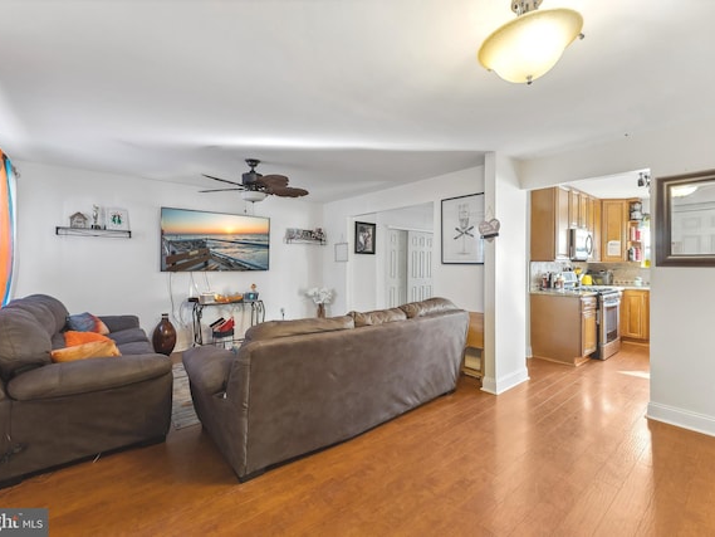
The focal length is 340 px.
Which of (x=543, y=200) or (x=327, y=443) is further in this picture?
(x=543, y=200)

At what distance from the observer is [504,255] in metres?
3.50

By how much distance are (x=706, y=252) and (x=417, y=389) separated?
2478 millimetres

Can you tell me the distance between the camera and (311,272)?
616cm

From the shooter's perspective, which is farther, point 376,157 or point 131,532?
point 376,157

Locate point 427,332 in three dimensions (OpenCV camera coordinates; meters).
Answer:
(0.60, 0.54, 2.87)

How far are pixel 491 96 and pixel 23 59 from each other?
107 inches

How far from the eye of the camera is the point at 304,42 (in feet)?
5.56

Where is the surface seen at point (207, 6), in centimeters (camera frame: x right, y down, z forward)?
(-64, -113, 148)

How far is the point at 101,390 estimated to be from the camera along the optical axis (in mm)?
2104

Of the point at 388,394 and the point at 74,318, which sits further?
the point at 74,318

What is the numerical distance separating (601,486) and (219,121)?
3534 mm

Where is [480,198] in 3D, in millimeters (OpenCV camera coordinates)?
(1369, -780, 3739)

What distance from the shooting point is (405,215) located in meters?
6.07

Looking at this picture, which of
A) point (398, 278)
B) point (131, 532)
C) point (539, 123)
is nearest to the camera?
point (131, 532)

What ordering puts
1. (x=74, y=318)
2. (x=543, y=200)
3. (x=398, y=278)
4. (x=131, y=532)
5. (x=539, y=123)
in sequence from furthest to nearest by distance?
(x=398, y=278), (x=543, y=200), (x=74, y=318), (x=539, y=123), (x=131, y=532)

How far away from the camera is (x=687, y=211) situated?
2644 mm

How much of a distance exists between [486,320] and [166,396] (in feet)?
9.50

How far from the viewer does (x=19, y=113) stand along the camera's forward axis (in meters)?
2.58

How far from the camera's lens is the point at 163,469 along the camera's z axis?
6.92 feet

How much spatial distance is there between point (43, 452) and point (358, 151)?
3201 millimetres

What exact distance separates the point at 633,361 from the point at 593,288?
3.74 feet

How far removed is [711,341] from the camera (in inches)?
100
